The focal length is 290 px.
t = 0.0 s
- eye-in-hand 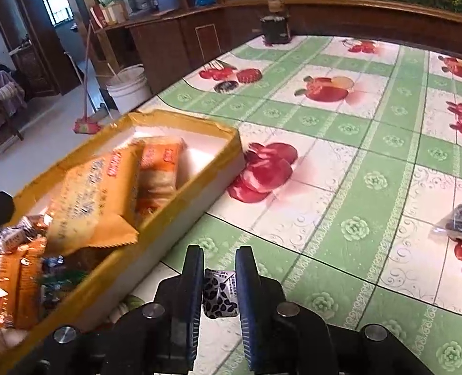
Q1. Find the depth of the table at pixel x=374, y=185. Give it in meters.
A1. Its depth is about 0.233 m.

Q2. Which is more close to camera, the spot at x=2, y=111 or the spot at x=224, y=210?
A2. The spot at x=224, y=210 is closest.

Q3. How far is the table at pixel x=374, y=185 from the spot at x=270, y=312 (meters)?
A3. Just about 0.195 m.

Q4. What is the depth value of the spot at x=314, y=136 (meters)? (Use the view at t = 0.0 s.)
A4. That's 0.299 m.

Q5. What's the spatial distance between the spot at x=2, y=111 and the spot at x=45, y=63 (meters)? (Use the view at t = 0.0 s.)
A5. Somewhere around 0.914 m.

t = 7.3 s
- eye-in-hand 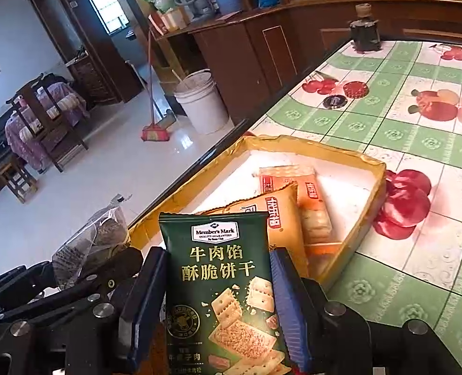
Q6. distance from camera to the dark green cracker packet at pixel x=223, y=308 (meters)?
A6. Maybe 0.105 m.

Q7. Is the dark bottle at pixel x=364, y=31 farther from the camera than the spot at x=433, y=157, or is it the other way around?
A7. The dark bottle at pixel x=364, y=31 is further.

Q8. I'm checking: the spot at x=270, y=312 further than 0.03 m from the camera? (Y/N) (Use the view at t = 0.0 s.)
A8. Y

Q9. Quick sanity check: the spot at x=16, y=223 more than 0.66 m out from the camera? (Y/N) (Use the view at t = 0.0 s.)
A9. N

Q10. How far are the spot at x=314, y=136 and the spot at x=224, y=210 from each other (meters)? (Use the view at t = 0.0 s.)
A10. Approximately 0.131 m.

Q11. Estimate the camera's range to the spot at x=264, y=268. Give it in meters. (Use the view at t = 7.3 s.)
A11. 0.115 m from the camera.

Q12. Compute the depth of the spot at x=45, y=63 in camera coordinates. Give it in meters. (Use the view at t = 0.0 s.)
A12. It's 2.832 m away.

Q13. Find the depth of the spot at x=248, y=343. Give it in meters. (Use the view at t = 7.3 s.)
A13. Roughly 0.098 m.

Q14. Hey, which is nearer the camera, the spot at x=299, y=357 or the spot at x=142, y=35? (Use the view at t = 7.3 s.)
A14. Pretty sure it's the spot at x=299, y=357.

